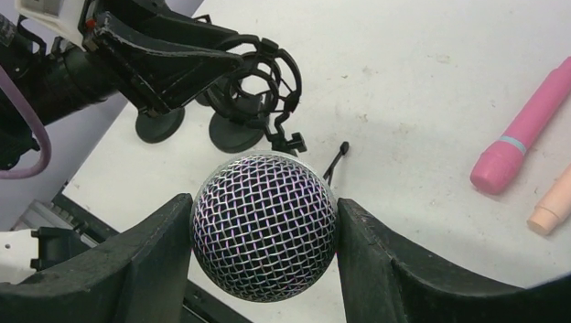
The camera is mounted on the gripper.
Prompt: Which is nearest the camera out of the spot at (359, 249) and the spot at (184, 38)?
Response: the spot at (359, 249)

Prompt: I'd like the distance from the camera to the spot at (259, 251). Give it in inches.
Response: 4.6 in

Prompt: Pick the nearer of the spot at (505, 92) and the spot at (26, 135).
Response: the spot at (26, 135)

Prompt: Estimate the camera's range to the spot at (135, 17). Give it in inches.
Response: 13.0 in

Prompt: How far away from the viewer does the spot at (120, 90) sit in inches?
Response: 12.9 in

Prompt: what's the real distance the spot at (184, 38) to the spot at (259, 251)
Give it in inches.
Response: 11.2 in

